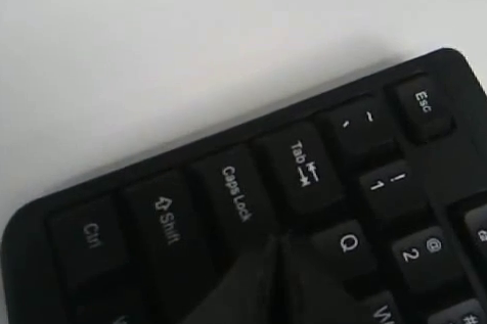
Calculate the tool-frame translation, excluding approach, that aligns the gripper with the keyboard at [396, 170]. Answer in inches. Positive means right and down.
(1.2, -0.9)

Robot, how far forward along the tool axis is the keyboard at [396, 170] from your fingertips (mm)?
21

